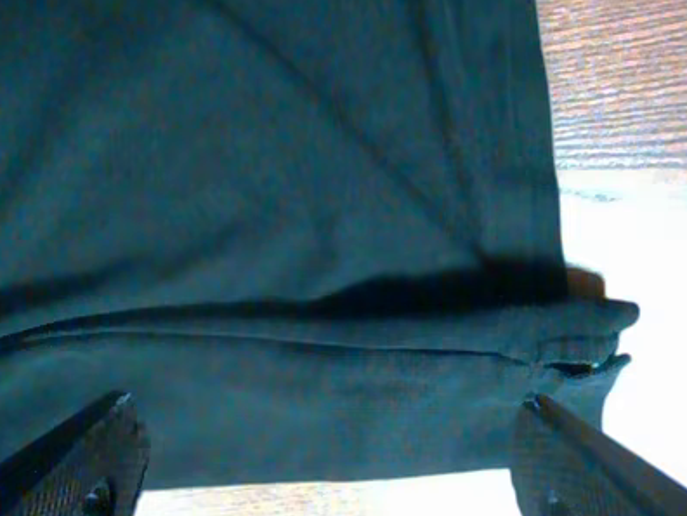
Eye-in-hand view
Counting only the direction the gripper points, the folded hem at (295, 376) is ahead of the jaw tips by 123 millimeters.
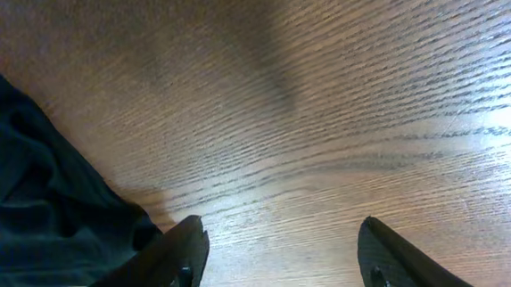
Counting only the direction the gripper points, the long black folded fabric garment at (53, 208) is ahead of the jaw tips by 73 millimeters.
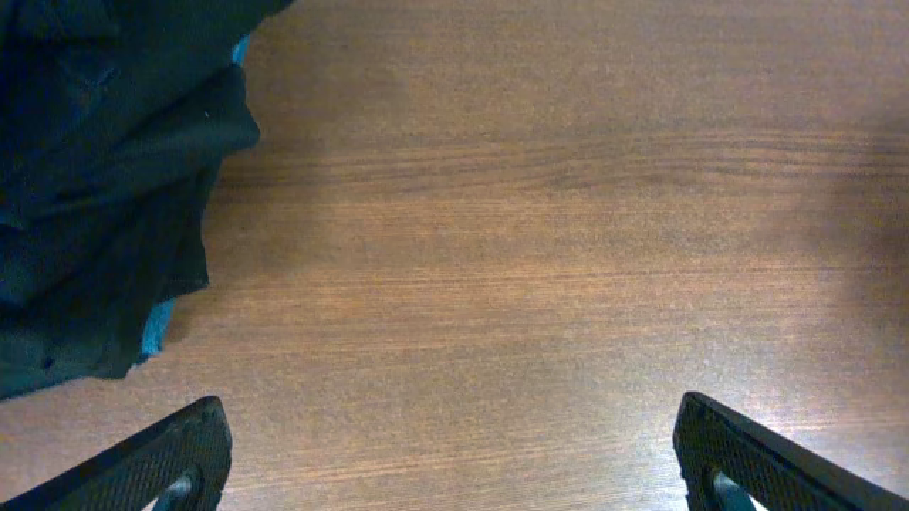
Counting only the direction the gripper points, the clothes at (100, 171) is ahead of the jaw tips by 108 millimeters.
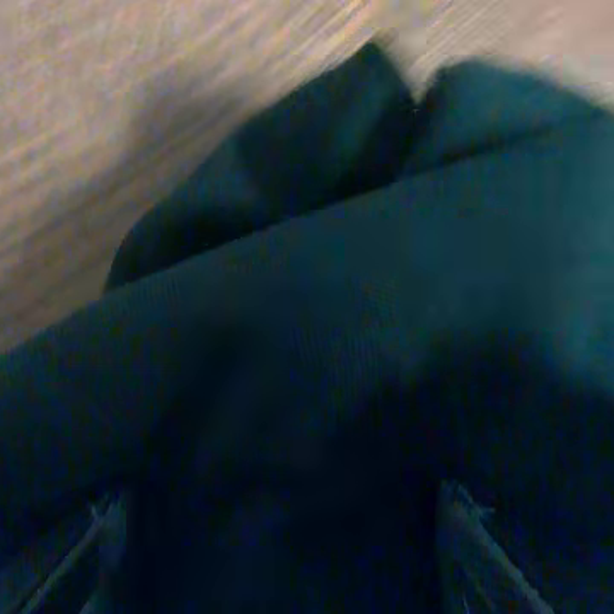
Counting only the direction the gripper points, the black garment at (393, 292) is ahead of the jaw tips by 40 millimeters.
